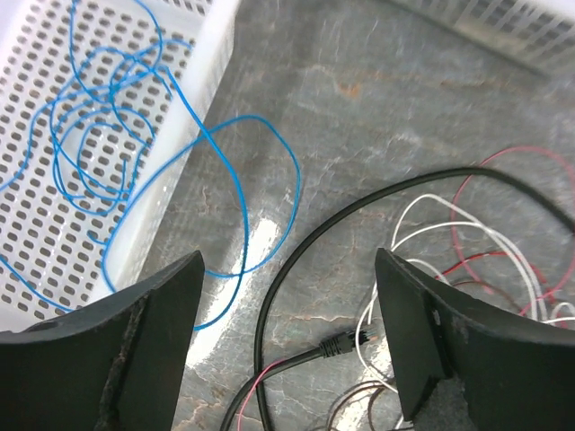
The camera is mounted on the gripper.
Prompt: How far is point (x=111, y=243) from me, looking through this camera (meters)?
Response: 0.168

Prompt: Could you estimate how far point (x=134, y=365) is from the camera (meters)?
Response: 0.085

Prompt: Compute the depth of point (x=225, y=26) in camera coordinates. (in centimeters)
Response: 17.1

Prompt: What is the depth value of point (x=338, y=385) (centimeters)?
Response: 25.6

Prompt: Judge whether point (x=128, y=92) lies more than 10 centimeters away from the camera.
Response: yes

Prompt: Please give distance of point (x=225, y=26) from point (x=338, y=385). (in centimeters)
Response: 24.3

